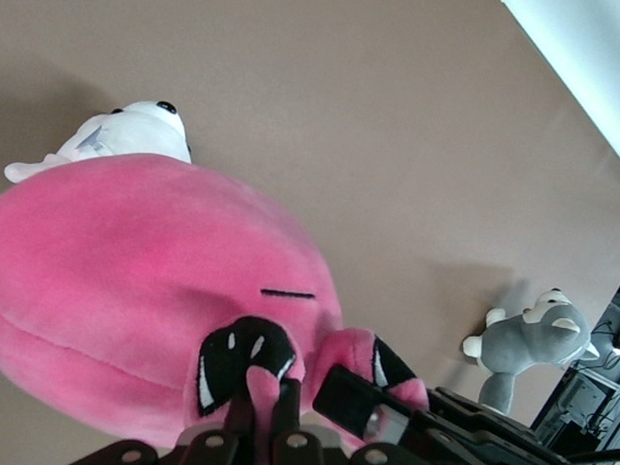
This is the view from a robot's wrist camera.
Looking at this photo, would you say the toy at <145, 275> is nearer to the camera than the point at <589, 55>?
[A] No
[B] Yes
[B]
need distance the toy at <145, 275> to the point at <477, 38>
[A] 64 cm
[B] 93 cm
[A]
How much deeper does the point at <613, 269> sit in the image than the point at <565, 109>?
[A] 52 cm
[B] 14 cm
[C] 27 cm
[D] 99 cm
[C]
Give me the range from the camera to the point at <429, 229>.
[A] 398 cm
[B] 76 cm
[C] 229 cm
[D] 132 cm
[B]
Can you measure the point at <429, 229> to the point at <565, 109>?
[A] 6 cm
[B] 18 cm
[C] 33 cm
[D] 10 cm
[C]
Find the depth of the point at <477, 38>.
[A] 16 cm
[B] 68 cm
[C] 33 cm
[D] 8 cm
[B]
